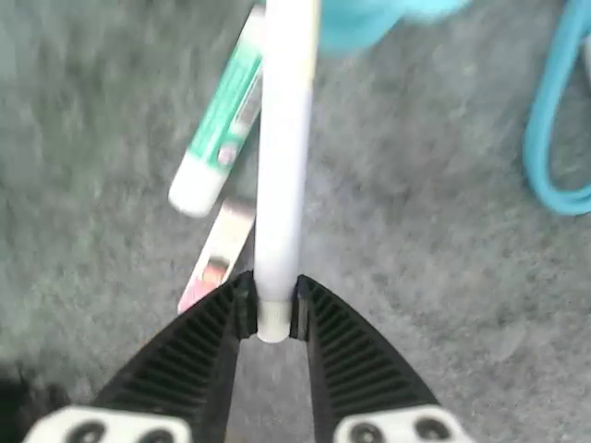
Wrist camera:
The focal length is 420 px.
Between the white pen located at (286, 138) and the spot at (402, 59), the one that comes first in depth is the white pen located at (286, 138).
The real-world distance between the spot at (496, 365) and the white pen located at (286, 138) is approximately 7.8in.
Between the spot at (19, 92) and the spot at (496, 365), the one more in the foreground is the spot at (19, 92).
